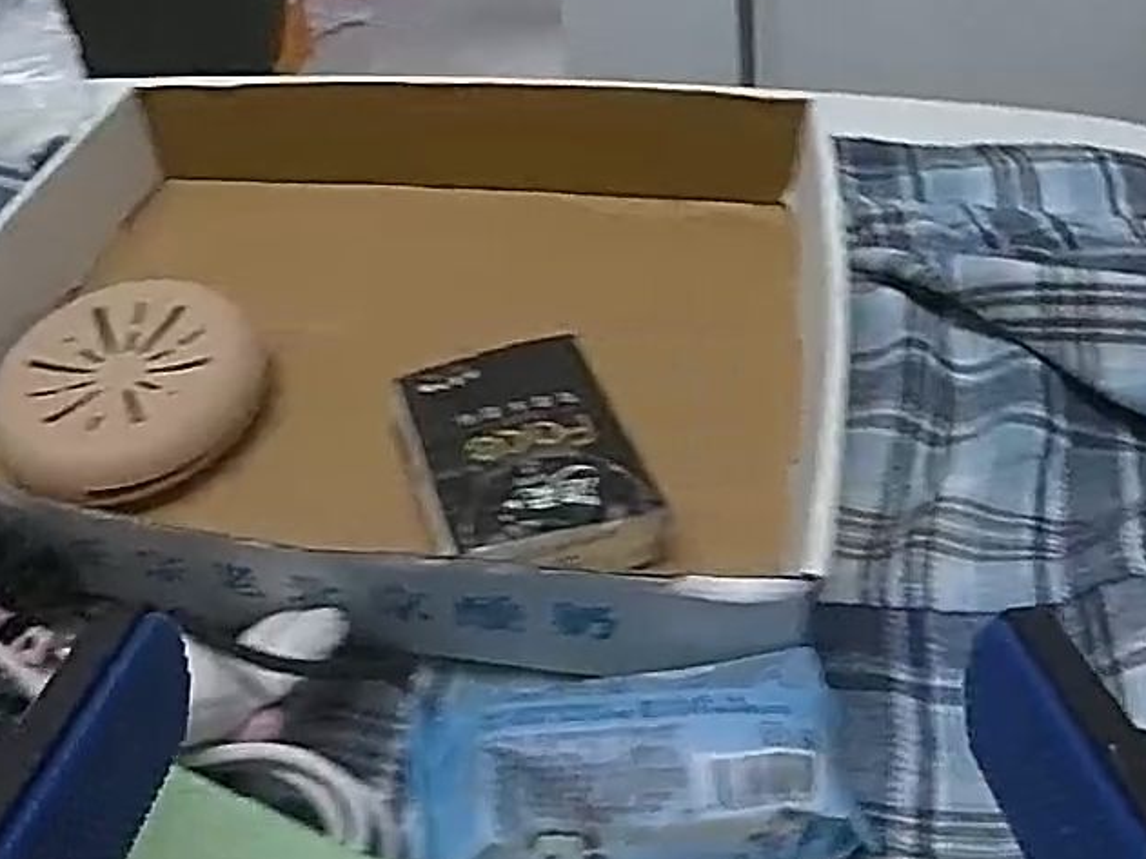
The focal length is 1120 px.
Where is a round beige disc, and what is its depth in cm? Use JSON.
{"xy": [128, 400], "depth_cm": 28.2}
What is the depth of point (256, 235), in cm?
36.2
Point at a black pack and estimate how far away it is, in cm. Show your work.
Pixel: (536, 454)
Endpoints: (431, 501), (626, 432)
Size in pixels = √((626 − 431)² + (501 − 432)²) = 207 px
Physical size ≈ 4.8 cm
Depth = focal length × physical size ÷ size in pixels = 1120 × 4.8 ÷ 207 = 26.0 cm
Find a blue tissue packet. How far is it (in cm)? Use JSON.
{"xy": [627, 781], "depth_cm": 18.0}
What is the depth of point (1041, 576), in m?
0.239
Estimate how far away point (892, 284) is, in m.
0.329
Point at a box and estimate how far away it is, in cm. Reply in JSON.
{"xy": [391, 582], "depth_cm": 21.4}
